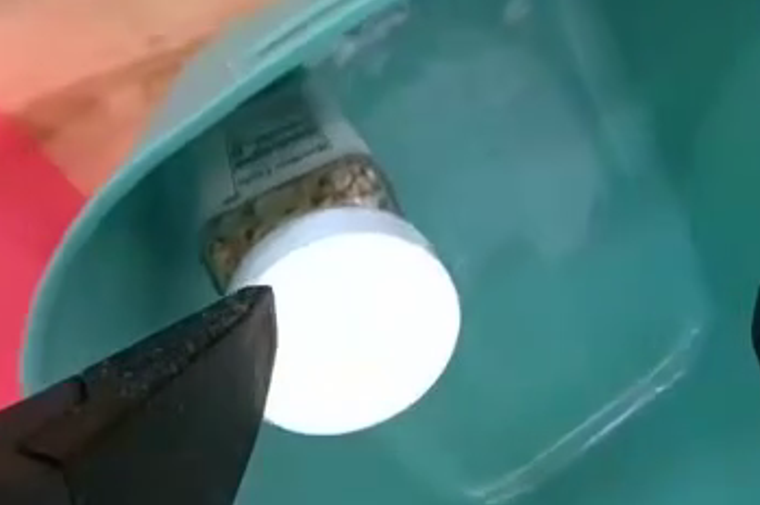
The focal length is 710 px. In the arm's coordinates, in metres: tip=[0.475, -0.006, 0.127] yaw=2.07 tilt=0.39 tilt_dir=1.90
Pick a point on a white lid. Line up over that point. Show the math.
White lid: at (338, 325)
Where the gripper would land: (401, 180)
Offset right in the picture ~ -0.022 m
Offset up in the picture ~ -0.014 m
Picture right, in the arm's axes = (cos(yaw), sin(yaw)) = (cos(2.07), sin(2.07)) = (-0.479, 0.878)
Picture up, in the arm's axes = (-sin(yaw), cos(yaw)) = (-0.878, -0.479)
Move = offset right * picture right + offset up * picture up = -0.022 * (-0.479, 0.878) + (-0.014) * (-0.878, -0.479) = (0.023, -0.013) m
Goal = tip + move = (0.475, -0.006) + (0.023, -0.013) = (0.498, -0.019) m
Length of the move = sqrt(0.023**2 + (-0.013)**2) = 0.026 m
Lined up before moving (within 0.02 m)? 0.026 >= 0.02, so no
